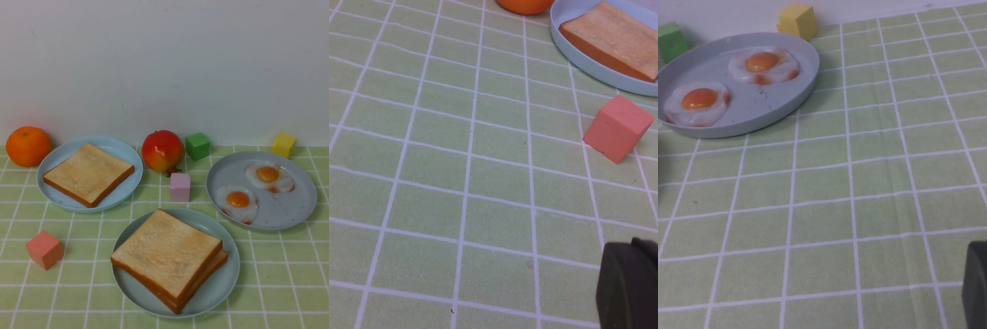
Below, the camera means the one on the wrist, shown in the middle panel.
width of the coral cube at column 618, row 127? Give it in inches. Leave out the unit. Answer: 1.5
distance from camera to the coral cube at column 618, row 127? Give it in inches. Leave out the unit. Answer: 12.6
